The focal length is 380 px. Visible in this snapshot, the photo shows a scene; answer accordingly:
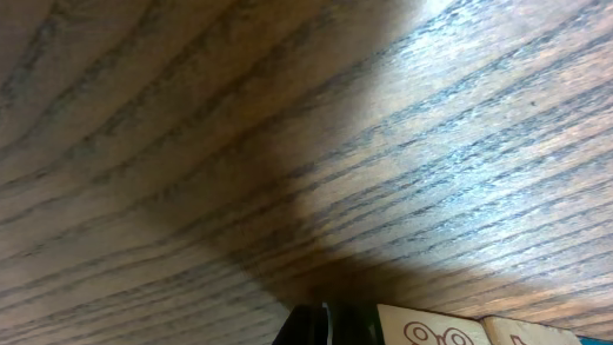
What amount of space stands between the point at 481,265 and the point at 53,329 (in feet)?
0.368

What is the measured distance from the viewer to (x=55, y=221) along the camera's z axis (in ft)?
0.270

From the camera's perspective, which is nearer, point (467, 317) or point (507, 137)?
point (507, 137)

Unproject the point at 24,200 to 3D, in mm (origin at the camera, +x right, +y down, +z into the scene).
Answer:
(-58, 6, 79)

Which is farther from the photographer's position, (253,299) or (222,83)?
(253,299)

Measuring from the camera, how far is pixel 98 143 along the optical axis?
2.86 inches

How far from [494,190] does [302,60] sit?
0.048 meters

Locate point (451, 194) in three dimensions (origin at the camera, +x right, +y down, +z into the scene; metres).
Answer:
(0.030, 0.005, 0.079)

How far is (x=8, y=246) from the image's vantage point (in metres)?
0.086

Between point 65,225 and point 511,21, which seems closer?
point 511,21

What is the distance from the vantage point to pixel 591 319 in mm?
101

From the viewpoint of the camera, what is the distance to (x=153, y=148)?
0.073 meters

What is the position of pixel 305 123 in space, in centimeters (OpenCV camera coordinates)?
(0.0, -0.9, 7.1)

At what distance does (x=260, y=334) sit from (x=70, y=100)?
73mm

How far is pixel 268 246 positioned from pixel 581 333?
0.307 feet

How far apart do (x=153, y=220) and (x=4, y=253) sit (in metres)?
0.037

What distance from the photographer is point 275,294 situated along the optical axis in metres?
0.095

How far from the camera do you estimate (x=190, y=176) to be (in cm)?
7.7

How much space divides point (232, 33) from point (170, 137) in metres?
0.023

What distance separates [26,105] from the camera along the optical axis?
0.069m

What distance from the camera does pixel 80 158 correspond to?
0.244 ft
